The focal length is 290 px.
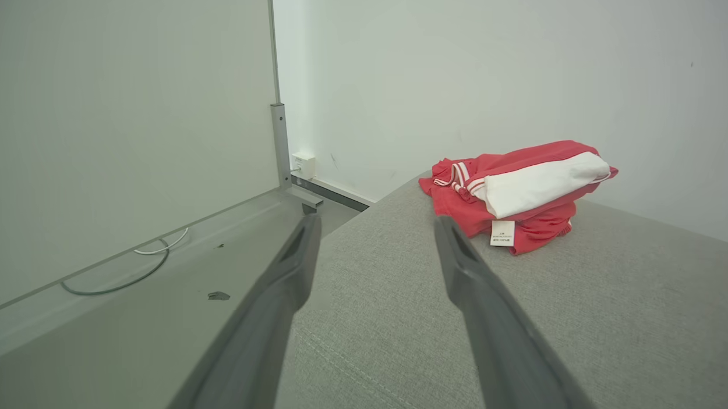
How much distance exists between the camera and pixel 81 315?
2.159ft

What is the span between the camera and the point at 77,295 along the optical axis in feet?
2.338

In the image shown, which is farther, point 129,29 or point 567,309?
point 129,29

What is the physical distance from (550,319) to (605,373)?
5.7cm

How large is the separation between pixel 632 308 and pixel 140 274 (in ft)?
3.487

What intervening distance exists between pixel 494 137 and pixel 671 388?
2.083ft

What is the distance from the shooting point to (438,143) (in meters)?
0.834

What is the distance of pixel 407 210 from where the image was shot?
1.458 ft

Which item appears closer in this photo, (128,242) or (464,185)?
(464,185)

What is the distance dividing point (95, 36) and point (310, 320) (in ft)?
2.407

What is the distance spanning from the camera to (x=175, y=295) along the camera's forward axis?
733 mm

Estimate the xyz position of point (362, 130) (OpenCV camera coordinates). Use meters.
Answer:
(-0.003, -0.257, 0.982)

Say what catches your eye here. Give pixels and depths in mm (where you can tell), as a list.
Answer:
- garment (519,192): 336 mm
- cable (126,285)

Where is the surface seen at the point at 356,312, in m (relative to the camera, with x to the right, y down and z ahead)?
(-0.007, 0.109, 0.281)

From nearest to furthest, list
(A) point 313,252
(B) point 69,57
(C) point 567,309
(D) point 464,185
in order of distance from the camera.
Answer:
(A) point 313,252
(C) point 567,309
(D) point 464,185
(B) point 69,57

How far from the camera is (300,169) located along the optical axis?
1.181 meters

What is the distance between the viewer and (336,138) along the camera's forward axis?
1.064m

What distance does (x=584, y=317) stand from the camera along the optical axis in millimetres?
257
